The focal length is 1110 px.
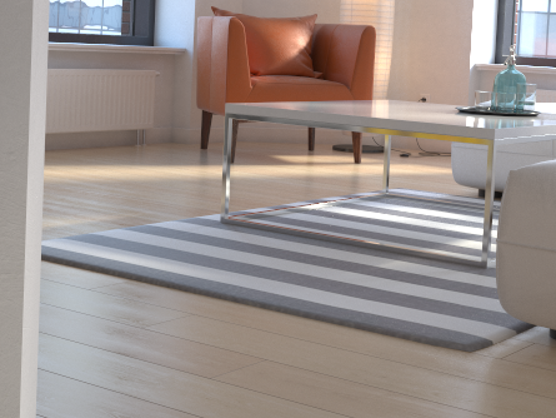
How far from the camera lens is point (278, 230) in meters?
3.91

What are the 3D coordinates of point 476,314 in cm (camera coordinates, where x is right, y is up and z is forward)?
(51, -27, 281)

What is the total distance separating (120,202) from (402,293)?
182cm

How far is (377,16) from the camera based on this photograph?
22.5 ft

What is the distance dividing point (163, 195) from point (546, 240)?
8.25ft

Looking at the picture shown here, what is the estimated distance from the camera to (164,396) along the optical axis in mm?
2163

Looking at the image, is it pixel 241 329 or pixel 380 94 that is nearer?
pixel 241 329

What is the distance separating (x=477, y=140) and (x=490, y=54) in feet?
13.2

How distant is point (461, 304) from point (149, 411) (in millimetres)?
1109

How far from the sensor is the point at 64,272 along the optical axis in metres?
3.22

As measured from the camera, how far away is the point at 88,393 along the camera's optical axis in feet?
7.12

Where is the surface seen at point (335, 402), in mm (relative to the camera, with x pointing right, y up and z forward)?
(112, -367, 2150)

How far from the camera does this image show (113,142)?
6.75 m

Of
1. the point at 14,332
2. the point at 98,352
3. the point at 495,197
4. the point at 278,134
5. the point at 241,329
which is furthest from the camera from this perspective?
the point at 278,134

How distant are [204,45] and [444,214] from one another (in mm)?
2456

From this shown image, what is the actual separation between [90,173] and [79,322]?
111 inches

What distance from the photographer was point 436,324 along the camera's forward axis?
270cm

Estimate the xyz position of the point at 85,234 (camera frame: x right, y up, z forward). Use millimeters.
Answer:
(-628, -80, 3750)

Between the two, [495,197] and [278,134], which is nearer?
[495,197]

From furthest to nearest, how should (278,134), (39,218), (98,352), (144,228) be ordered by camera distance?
(278,134), (144,228), (98,352), (39,218)

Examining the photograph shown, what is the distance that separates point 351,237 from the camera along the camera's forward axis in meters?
3.87

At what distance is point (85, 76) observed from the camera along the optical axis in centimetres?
639

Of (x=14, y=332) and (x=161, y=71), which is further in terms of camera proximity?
(x=161, y=71)
